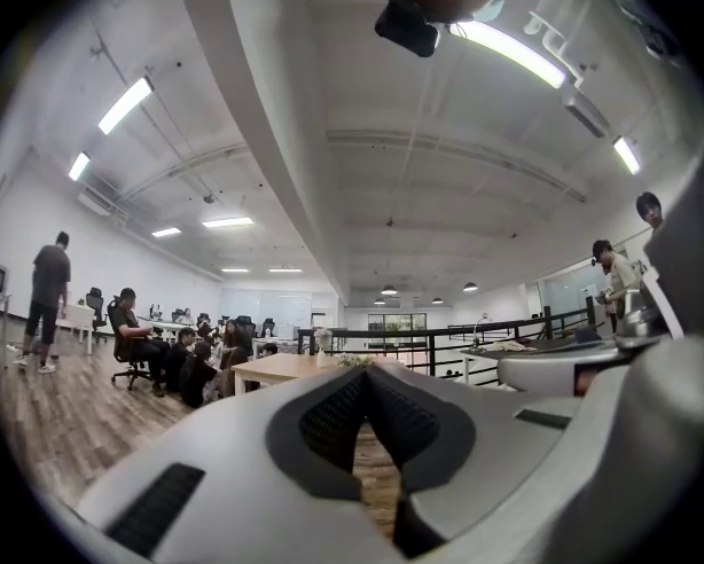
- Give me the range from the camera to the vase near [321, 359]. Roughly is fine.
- Depth: 119 centimeters.
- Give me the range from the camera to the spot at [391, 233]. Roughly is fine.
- Depth: 449 centimeters.
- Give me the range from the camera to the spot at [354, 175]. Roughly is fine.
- Depth: 272 centimeters.
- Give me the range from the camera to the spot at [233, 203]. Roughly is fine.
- Depth: 335 centimeters.
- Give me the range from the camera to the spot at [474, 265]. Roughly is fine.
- Depth: 605 centimeters.
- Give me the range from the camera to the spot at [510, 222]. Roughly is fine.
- Depth: 343 centimeters.
